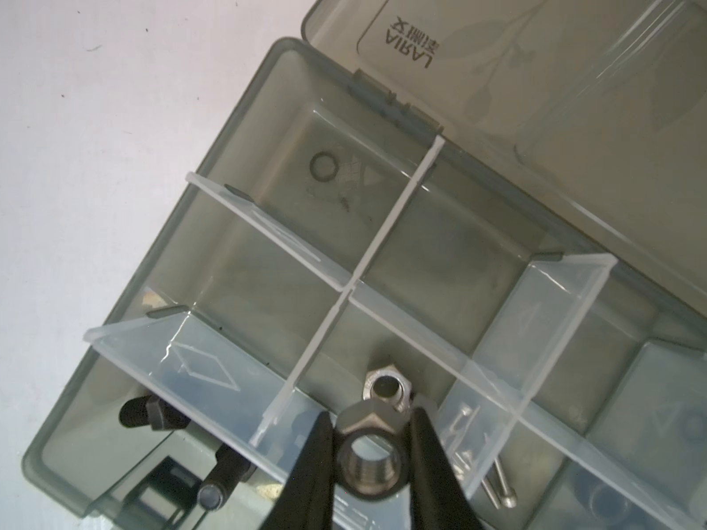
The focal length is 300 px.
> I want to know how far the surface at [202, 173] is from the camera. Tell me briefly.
12.0 centimeters.
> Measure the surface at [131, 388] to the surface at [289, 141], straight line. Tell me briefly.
Roughly 14.8 centimeters.
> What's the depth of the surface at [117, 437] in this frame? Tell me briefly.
15.6 centimeters or so.
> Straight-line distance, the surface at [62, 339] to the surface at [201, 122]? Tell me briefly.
It's about 13.8 centimeters.
